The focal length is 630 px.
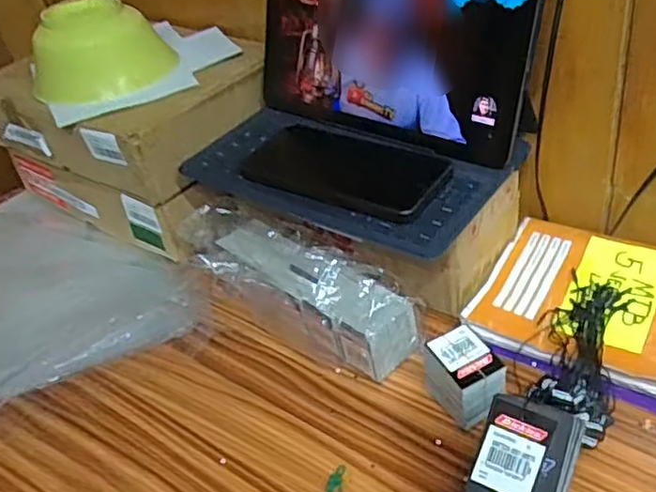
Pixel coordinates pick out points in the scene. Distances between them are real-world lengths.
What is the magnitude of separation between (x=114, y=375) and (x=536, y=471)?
14.14 inches

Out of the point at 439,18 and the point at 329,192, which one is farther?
the point at 329,192

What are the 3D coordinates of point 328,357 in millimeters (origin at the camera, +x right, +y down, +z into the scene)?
(3, 92, 530)

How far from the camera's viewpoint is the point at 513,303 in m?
0.515

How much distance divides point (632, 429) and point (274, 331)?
30.1cm

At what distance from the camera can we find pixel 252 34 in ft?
2.351

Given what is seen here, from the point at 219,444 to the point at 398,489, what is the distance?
0.141 metres

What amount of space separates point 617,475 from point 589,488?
0.022 m

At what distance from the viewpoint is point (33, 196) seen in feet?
2.646

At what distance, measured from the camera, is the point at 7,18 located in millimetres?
946

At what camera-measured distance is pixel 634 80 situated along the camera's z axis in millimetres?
456

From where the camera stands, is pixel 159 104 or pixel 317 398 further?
pixel 159 104

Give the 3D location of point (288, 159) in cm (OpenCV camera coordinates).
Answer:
(-3.3, -8.2, 60.7)

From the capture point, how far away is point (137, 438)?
0.500 meters

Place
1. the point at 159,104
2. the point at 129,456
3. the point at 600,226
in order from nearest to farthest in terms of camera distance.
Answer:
the point at 129,456 < the point at 600,226 < the point at 159,104

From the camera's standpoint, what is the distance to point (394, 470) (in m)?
0.439

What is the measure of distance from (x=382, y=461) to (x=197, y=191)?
0.322 metres

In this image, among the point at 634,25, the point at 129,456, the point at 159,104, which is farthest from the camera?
the point at 159,104

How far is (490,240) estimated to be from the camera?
0.536 meters

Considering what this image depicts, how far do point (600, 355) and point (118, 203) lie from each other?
18.69 inches

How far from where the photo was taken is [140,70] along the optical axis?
2.147ft

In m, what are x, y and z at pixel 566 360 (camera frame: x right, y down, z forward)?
(0.183, 0.087, 0.459)
